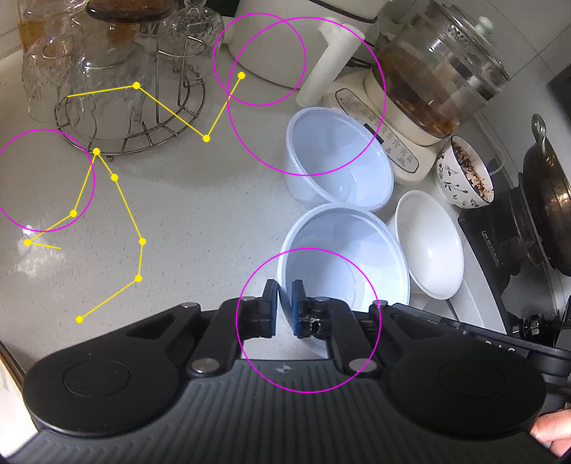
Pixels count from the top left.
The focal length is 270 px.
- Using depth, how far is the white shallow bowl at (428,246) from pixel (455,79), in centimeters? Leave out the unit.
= 20.6
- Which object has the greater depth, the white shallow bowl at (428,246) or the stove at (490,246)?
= stove
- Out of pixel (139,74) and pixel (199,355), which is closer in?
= pixel (199,355)
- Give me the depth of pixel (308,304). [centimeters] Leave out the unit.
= 11.4
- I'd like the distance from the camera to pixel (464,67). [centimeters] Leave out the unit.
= 21.3
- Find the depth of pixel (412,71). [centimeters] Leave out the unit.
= 25.9
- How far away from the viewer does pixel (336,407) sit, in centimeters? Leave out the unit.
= 4.6
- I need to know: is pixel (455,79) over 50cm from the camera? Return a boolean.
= False
